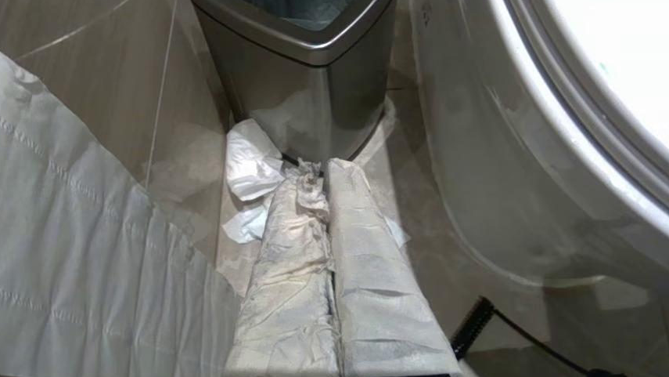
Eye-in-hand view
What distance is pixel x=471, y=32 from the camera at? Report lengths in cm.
45.2 centimetres
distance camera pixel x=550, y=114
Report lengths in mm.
359 millimetres
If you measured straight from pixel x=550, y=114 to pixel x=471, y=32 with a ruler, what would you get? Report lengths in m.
0.126 metres
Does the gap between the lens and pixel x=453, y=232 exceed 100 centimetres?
nope
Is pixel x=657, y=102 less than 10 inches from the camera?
nope
